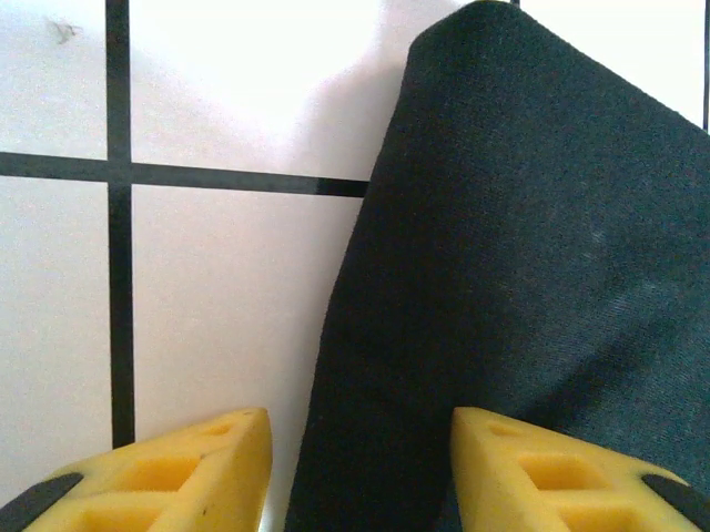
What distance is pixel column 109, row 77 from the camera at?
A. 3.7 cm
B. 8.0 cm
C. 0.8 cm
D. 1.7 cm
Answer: B. 8.0 cm
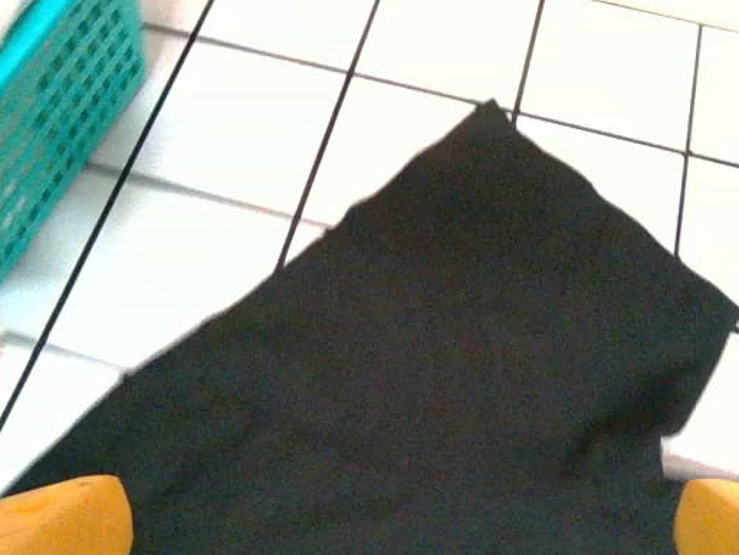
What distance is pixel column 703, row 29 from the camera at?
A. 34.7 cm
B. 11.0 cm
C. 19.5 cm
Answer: A. 34.7 cm
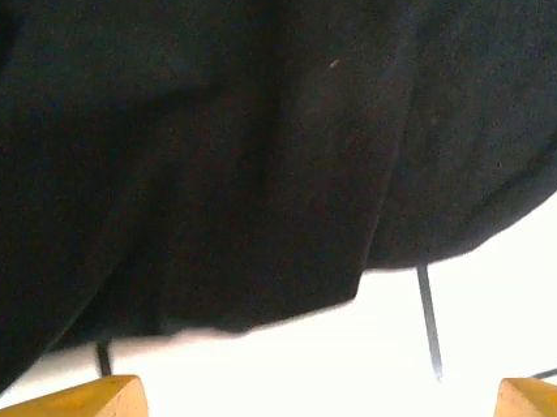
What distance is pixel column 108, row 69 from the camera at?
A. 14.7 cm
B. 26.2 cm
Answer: A. 14.7 cm
